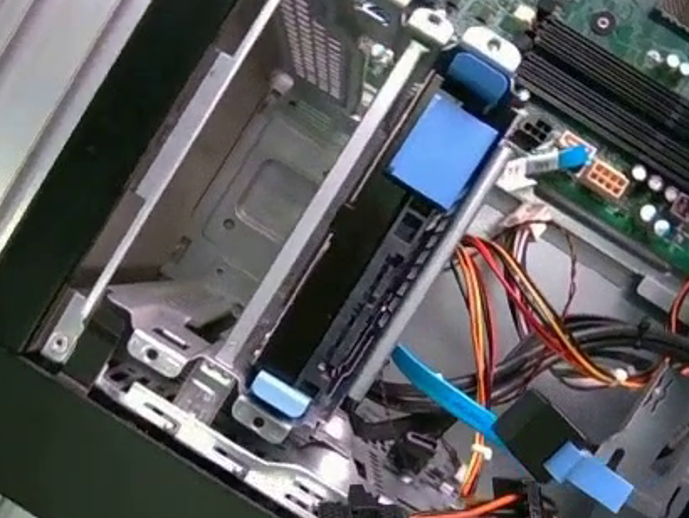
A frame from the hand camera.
- What is the distance between the cage at 239,204 and the point at 64,517, measured point to point, in mm?
- My estimate is 198 millimeters.
- Estimate how far from the lens the cage at 239,204 is. Report lengths in mm.
- The camera is 344 millimeters from the cage at 239,204.
- what depth is the point at 266,180 at
Report lengths in mm.
- Roughly 345 millimeters from the viewpoint.
- Quick one: depth of the point at 254,113, in mm?
- 344 millimeters from the camera.
- Depth to the point at 523,7, please. Report lengths in mm.
- That's 313 millimeters.
- What's the camera depth reading for the point at 237,110, in mm?
- The camera is 306 millimeters from the point at 237,110.
